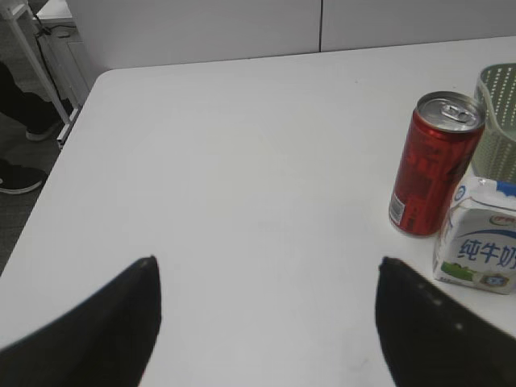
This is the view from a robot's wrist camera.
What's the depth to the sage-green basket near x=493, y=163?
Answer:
Roughly 16 inches from the viewpoint.
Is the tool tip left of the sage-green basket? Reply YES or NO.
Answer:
YES
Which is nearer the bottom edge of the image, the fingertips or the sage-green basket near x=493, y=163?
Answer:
The fingertips are closer to the bottom edge than the sage-green basket near x=493, y=163.
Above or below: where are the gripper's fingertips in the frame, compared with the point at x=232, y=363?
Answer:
The gripper's fingertips appear above the point at x=232, y=363 in the frame.
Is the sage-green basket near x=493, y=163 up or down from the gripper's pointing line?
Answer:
It's down in the gripper's frame.
